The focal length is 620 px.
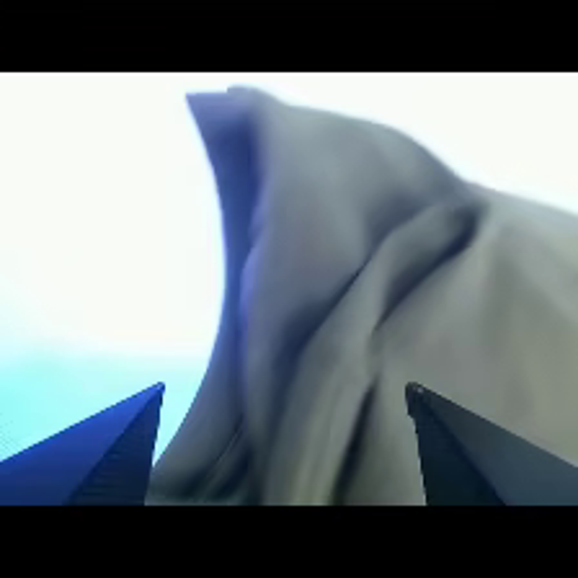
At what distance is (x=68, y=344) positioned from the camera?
0.626 ft

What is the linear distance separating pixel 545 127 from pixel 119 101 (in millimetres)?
204

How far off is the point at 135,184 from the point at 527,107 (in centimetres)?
19.2

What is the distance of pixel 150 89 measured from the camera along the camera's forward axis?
20.2 cm

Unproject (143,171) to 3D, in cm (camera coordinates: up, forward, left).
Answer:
(4.1, 20.1, 4.1)

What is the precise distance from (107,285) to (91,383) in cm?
3.1

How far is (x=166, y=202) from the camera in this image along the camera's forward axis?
0.674ft

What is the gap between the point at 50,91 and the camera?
0.611ft

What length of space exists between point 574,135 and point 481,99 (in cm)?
6.5

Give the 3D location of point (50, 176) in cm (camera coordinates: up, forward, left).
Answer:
(3.7, 18.7, 6.6)

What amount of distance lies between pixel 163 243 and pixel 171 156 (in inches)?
1.16

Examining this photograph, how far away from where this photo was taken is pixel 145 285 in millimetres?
202

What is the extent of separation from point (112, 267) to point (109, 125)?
1.76 inches

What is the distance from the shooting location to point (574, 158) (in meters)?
0.305

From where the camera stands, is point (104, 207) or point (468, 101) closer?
point (104, 207)

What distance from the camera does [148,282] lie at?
0.665 ft

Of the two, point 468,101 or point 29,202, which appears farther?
point 468,101

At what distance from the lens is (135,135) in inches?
7.86

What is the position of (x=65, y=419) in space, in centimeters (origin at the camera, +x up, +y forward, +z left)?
(-3.7, 19.1, 6.3)

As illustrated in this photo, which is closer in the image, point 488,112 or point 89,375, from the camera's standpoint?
point 89,375

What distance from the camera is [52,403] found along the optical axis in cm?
18.9
